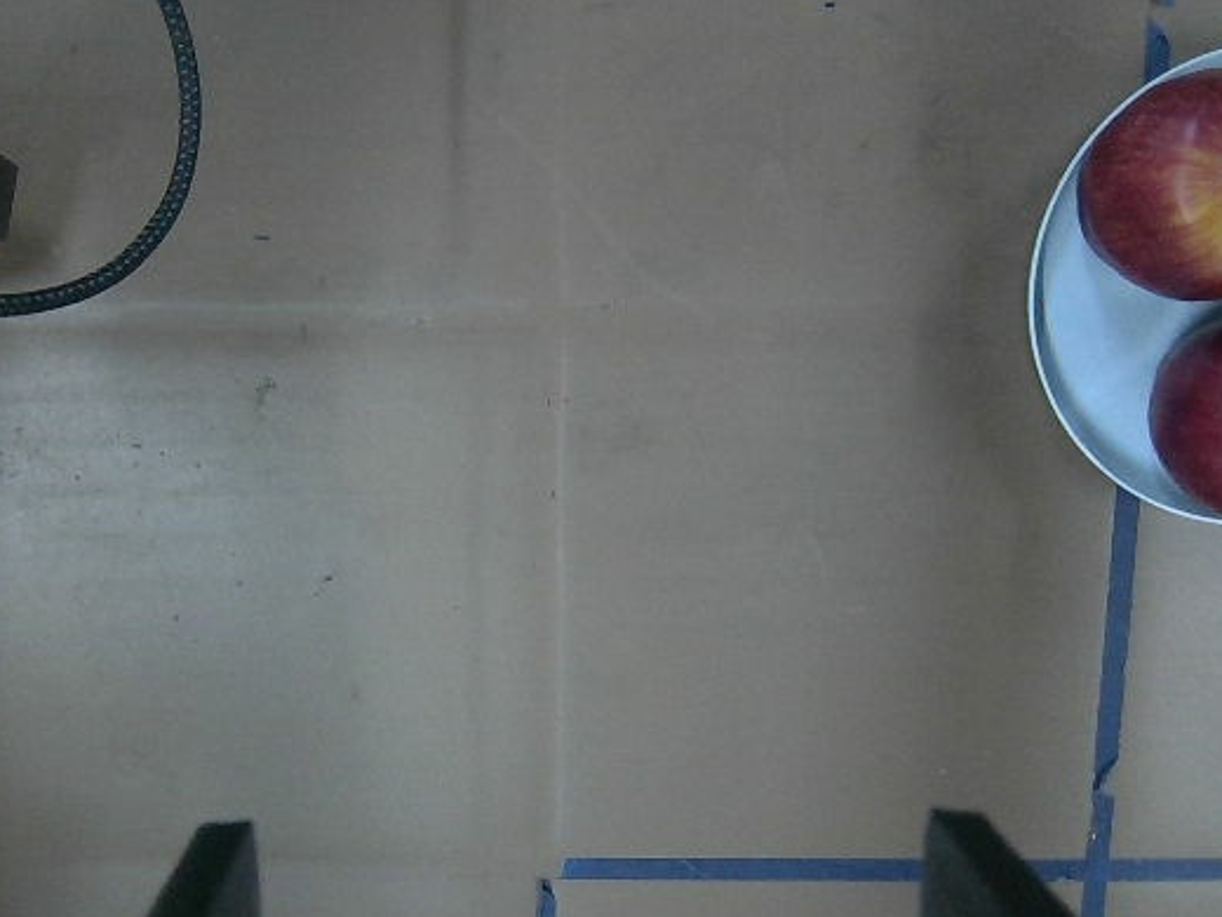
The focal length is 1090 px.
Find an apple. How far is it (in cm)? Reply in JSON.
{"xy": [1164, 184], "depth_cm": 35.8}
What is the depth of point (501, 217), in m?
0.431
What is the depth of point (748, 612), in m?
0.452
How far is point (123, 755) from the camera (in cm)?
46.8
